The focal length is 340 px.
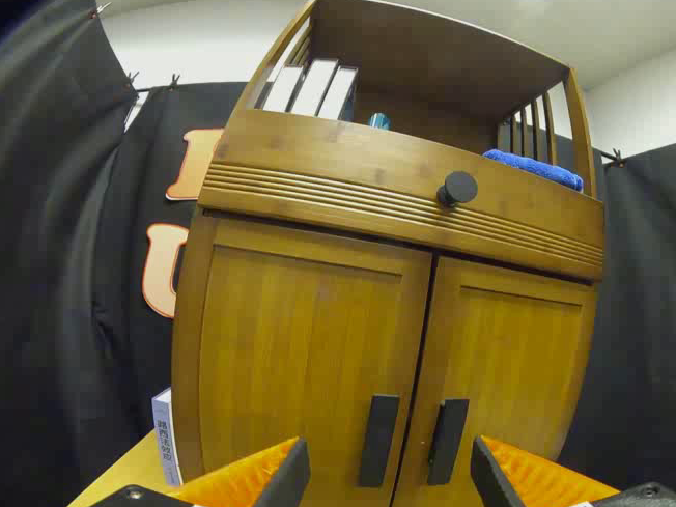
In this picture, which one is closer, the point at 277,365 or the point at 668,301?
the point at 277,365

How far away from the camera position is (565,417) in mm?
303

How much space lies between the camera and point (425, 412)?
0.311 meters

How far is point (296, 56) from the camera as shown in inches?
19.11

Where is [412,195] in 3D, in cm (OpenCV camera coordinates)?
(7.6, -7.0, 33.7)

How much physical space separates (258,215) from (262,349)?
15.8cm

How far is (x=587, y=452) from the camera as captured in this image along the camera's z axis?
1.772 feet

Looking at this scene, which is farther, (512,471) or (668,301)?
(668,301)

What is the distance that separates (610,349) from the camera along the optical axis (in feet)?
2.081

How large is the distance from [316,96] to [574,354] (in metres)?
0.523

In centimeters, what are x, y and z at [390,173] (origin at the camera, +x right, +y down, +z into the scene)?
(5.3, -9.7, 34.0)

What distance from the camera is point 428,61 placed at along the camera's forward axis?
0.608 m

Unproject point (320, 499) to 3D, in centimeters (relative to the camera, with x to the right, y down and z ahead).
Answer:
(-3.9, 34.0, 30.4)

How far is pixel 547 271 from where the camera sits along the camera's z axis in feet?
1.098

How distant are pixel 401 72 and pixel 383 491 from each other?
89.2 cm

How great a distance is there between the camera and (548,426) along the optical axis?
30.1 cm

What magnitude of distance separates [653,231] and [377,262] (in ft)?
2.939

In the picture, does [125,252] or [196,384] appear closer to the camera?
[196,384]

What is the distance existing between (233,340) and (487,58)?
0.751 metres

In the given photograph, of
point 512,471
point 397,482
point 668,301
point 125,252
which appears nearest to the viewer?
point 512,471

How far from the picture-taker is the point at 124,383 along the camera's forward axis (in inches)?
31.87

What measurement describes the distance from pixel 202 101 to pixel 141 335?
85.6 centimetres

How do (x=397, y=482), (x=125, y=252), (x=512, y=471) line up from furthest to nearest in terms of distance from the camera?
(x=125, y=252), (x=397, y=482), (x=512, y=471)
